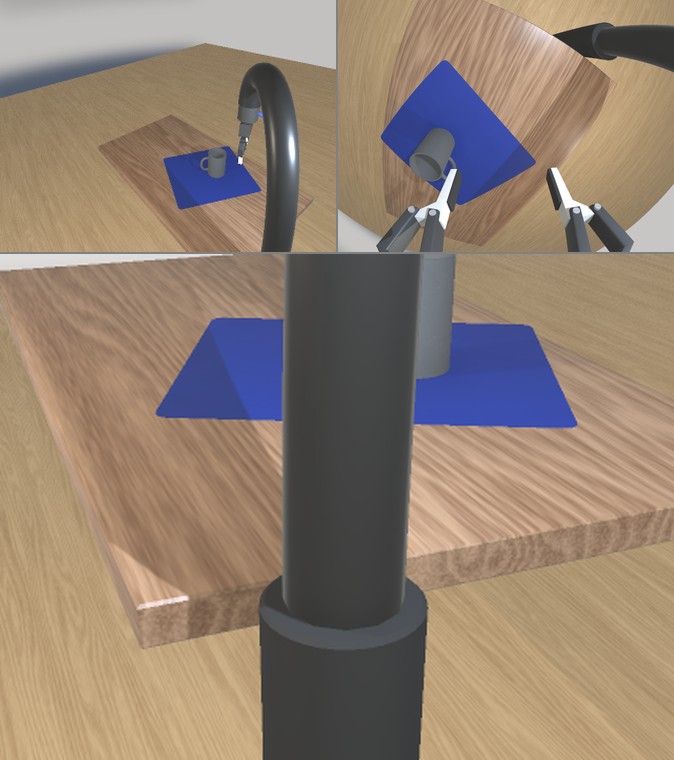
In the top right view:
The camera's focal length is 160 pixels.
After a 0.3 m push forward along its pointing axis, is the end effector still shy of the mug at 435,149?
No
What is the lateral distance, with direction, from the gripper tips to the mug at 435,149, in meters? Round it. Leave out the unit. Use signs: + is right.
-0.14
